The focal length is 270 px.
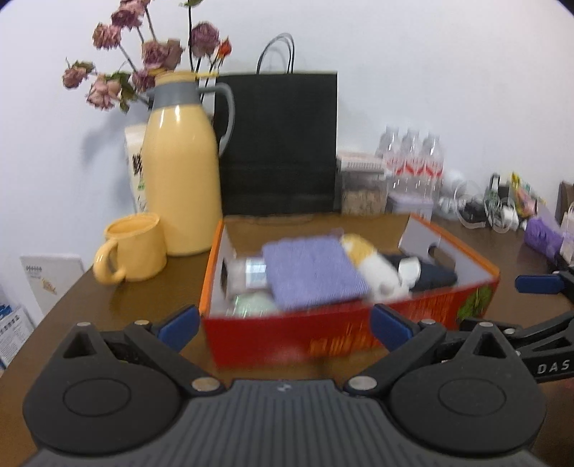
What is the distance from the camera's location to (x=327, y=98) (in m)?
0.474

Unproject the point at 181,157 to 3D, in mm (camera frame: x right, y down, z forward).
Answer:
(-161, -128, 380)

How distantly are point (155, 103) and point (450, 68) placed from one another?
73.7 centimetres

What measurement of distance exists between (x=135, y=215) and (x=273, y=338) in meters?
0.333

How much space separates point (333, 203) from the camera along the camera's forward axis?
0.559 metres

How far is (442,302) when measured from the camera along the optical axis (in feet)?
0.740

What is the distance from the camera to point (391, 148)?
0.601m

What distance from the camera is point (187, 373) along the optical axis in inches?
2.48

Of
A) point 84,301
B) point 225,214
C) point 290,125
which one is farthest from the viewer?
point 225,214

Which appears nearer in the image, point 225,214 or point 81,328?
point 81,328

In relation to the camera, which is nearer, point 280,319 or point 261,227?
point 280,319

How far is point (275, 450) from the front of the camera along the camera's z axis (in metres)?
0.038

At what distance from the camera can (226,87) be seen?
1.264ft

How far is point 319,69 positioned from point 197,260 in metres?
0.512

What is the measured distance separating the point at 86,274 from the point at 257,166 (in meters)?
0.392

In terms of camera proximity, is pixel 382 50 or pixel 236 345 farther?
pixel 382 50

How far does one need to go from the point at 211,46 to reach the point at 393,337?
0.500 m

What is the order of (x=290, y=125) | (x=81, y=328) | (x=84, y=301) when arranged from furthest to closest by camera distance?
(x=290, y=125), (x=84, y=301), (x=81, y=328)

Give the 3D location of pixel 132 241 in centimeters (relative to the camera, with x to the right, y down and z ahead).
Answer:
(-21.7, 0.3, 33.7)

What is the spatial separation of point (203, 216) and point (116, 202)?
42.3 centimetres

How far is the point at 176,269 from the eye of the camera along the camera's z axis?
39.3 centimetres

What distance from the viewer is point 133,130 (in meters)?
0.441

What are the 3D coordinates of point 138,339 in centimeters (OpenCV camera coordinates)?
(-5.0, 3.4, 7.7)
